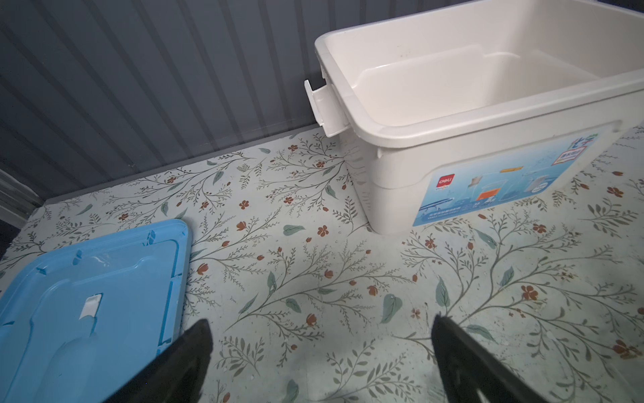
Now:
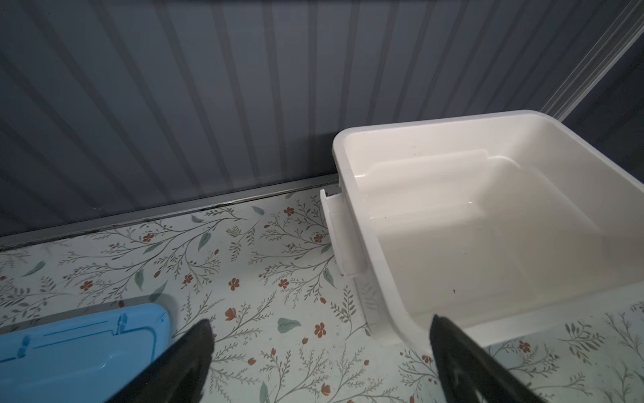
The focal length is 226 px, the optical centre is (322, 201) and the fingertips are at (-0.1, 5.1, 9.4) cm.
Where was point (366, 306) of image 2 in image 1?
[367, 210]
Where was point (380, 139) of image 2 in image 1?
[362, 38]
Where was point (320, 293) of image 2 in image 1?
[322, 204]
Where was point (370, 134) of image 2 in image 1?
[351, 33]
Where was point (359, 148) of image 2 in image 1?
[343, 51]
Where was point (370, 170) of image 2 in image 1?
[360, 78]
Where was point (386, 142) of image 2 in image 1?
[370, 42]
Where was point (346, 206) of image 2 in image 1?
[332, 93]
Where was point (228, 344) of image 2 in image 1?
[239, 247]
